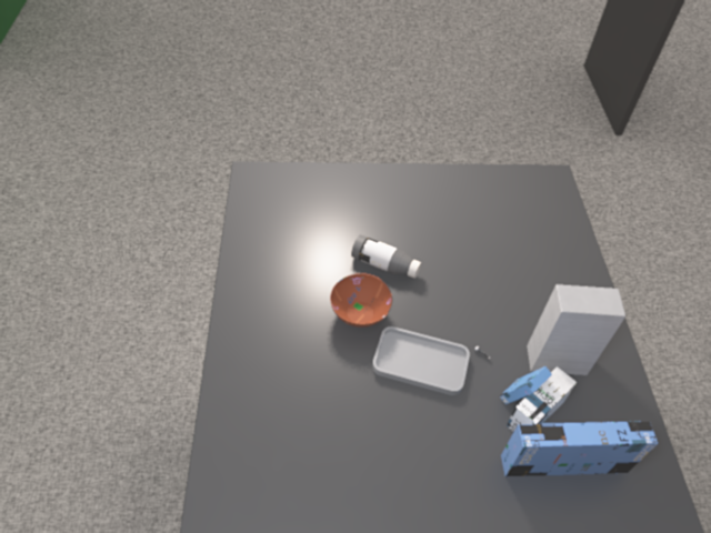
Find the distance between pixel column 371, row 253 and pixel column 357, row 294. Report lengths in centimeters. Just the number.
8.1
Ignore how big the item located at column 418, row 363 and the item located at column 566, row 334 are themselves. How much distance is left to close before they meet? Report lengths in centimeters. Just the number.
10.1
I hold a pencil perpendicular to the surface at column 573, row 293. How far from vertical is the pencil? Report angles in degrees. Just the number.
0
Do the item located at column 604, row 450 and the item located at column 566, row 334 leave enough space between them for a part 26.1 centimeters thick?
nope
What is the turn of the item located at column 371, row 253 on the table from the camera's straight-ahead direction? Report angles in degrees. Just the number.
66
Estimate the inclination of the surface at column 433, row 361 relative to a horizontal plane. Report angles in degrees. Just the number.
0
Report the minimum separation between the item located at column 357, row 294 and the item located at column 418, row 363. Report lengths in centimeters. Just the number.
1.6
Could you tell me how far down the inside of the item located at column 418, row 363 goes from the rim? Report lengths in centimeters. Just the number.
1.0
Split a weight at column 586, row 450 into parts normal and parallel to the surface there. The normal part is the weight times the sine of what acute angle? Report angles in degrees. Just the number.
1
